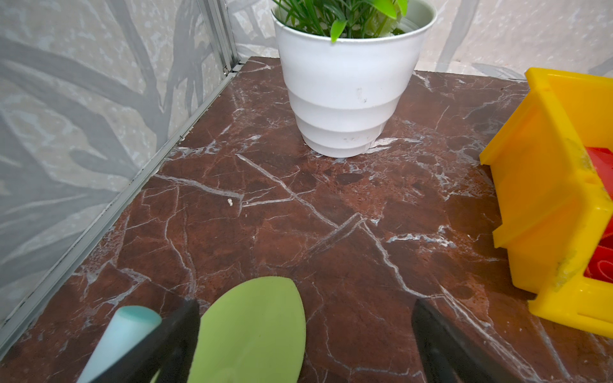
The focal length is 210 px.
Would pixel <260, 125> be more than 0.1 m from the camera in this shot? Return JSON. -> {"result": true}
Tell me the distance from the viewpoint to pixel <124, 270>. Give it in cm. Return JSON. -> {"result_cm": 17.5}
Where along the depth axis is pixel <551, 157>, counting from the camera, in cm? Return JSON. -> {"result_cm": 14.5}
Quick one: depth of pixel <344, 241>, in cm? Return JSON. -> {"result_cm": 18.4}
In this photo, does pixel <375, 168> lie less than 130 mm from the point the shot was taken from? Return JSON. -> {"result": false}
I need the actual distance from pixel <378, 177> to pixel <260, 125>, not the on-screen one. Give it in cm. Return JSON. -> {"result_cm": 16.0}
